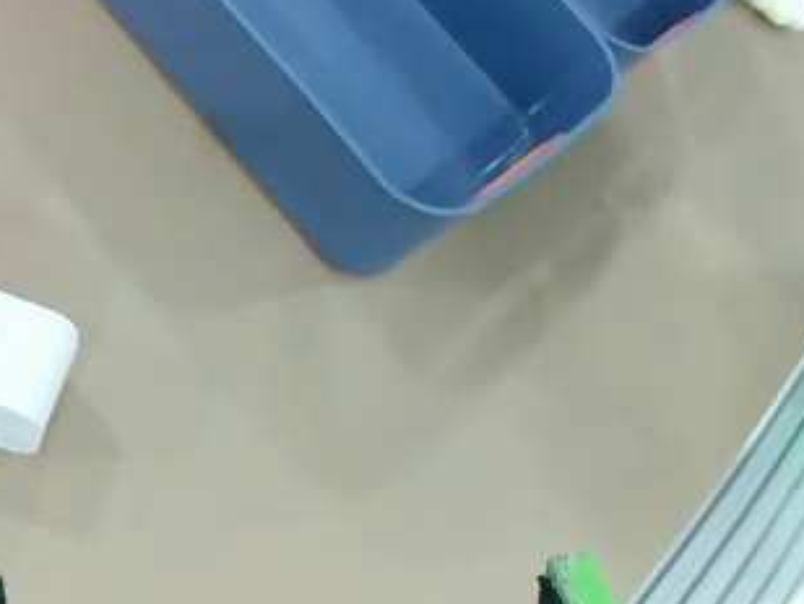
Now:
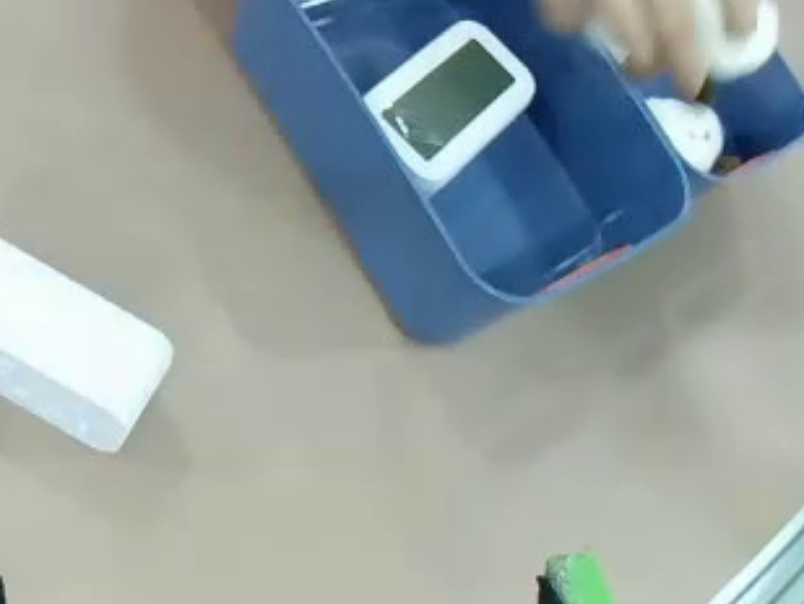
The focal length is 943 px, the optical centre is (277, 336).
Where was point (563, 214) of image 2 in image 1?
[483, 112]
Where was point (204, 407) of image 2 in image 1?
[124, 386]
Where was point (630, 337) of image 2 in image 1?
[575, 232]
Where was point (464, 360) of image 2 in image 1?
[401, 286]
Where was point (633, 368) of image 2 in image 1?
[584, 265]
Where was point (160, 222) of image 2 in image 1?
[44, 192]
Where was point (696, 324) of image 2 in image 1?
[642, 208]
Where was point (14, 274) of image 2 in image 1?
out of view
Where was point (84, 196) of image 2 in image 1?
out of view
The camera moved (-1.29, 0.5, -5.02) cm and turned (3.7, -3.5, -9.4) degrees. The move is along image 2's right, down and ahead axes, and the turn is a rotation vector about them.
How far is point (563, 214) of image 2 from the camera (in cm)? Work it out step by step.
Match in image 1: (483, 112)
Lens distortion: too large to triangulate
Depth by eye ≈ 63.2 cm
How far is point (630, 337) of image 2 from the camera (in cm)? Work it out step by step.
Match in image 1: (575, 232)
Lens distortion: too large to triangulate
Depth by eye ≈ 62.4 cm
